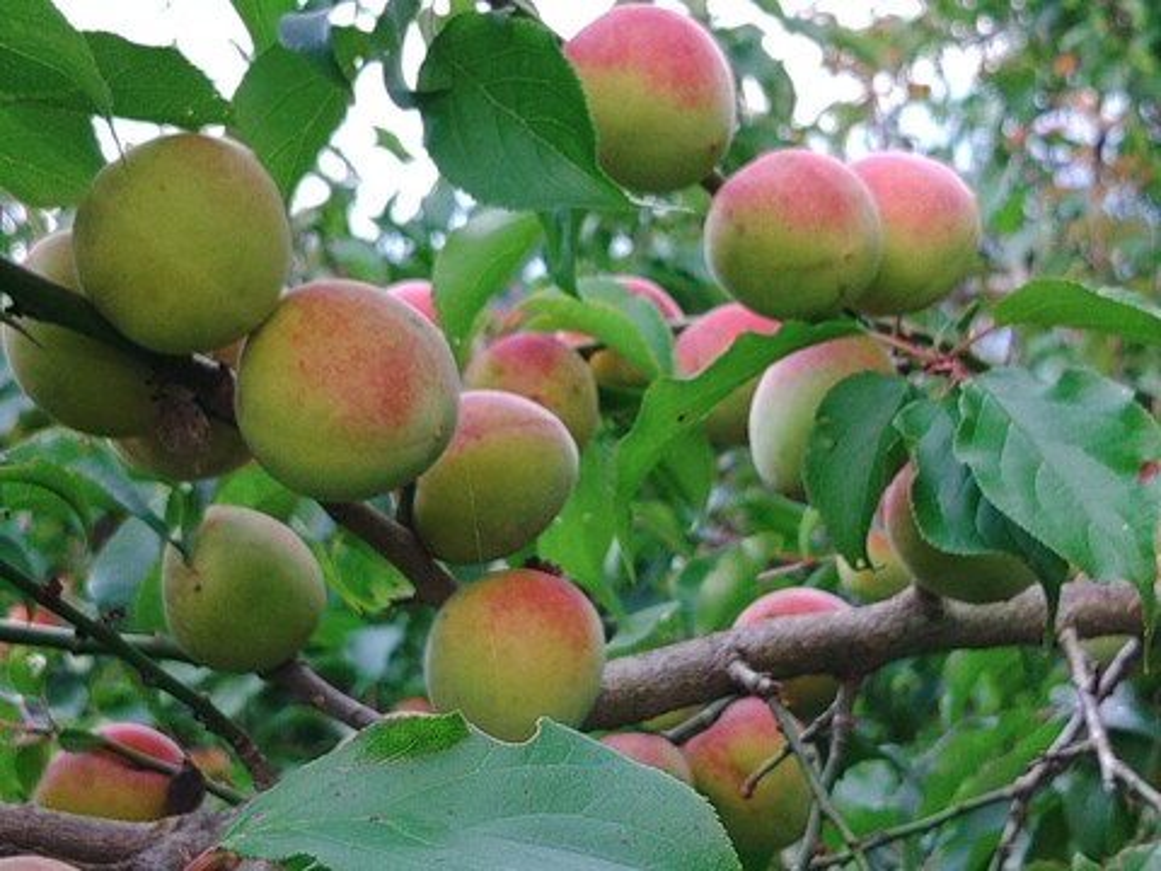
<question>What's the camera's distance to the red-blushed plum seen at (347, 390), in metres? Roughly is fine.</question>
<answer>0.45 metres.</answer>
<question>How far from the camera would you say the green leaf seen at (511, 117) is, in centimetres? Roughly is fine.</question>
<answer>45 centimetres.</answer>
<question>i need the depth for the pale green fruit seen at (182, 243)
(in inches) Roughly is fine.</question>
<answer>17 inches.</answer>
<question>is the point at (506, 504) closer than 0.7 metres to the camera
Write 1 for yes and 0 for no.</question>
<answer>1</answer>
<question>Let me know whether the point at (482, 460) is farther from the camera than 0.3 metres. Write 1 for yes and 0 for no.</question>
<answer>1</answer>
